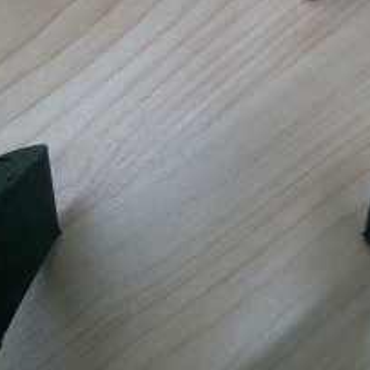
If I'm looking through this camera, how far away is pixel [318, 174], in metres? It's about 0.114 metres away.
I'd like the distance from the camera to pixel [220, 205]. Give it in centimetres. It's roughly 11.0 centimetres from the lens.
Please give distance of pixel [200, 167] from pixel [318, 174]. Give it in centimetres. That's roughly 3.4 centimetres.
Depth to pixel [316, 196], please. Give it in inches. 4.4 inches or so.
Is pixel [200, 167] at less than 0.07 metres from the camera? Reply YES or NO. NO
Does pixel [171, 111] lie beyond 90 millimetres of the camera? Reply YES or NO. YES
